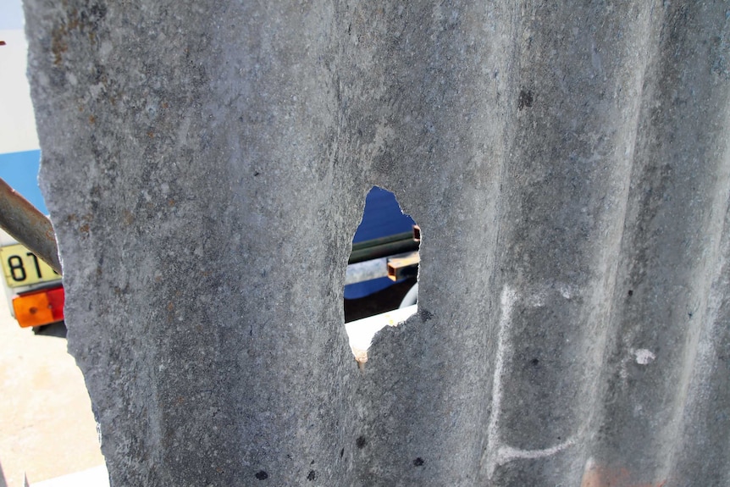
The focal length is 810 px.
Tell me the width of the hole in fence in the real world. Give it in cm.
5.8

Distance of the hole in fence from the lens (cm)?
63.1

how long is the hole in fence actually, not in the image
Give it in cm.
14.5

